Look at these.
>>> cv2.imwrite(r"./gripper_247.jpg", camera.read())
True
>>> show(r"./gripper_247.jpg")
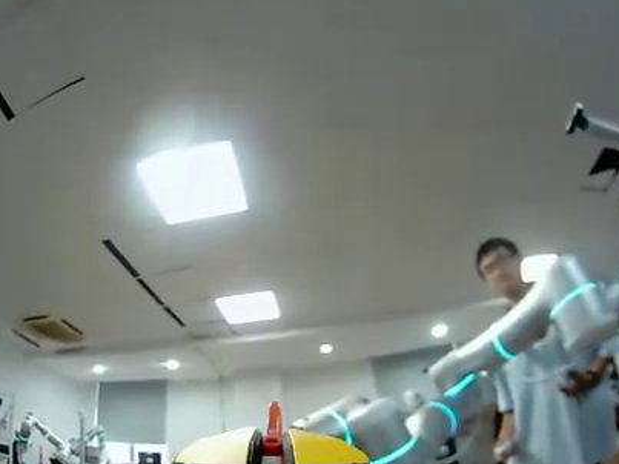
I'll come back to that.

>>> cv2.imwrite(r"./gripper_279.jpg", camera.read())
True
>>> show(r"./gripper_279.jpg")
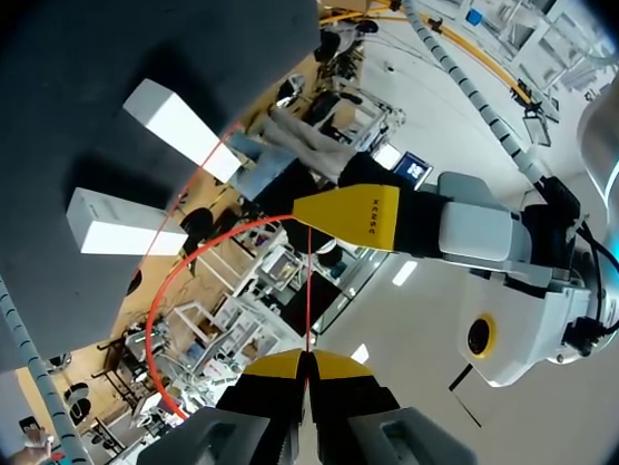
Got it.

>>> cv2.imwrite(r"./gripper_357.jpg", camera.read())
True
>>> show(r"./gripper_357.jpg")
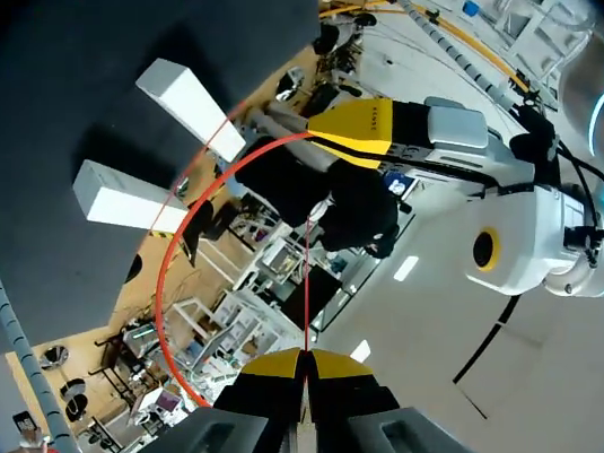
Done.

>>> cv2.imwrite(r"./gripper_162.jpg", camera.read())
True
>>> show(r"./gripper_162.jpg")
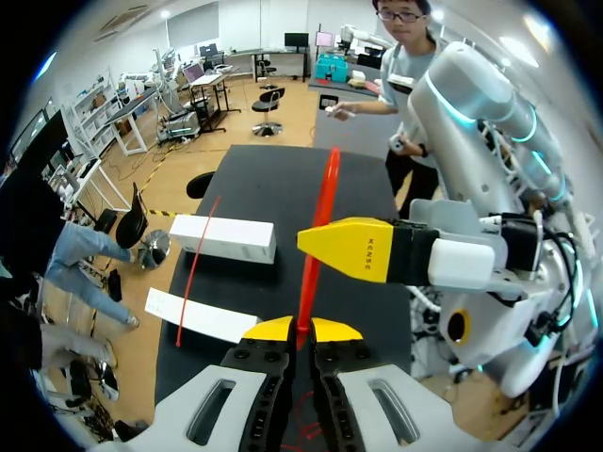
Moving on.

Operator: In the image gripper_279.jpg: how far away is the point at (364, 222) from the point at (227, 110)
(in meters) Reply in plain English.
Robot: Around 0.54 m.
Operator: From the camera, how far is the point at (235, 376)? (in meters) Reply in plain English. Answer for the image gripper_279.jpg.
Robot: 2.31 m from the camera.
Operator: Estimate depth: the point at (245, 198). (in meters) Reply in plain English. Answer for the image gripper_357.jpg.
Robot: Approximately 2.70 m.
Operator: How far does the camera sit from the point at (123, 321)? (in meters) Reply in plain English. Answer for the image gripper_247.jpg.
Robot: Its depth is about 3.23 m.
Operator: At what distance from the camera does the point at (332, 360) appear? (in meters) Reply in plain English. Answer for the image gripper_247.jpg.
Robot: Its depth is about 4.94 m.
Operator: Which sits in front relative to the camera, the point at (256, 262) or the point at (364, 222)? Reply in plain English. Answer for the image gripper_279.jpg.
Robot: The point at (364, 222) is nearer the lens.
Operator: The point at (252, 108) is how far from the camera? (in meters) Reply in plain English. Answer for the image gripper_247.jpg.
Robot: Around 1.65 m.
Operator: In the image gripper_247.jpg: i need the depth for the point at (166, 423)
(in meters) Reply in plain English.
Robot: I'd estimate 4.40 m.
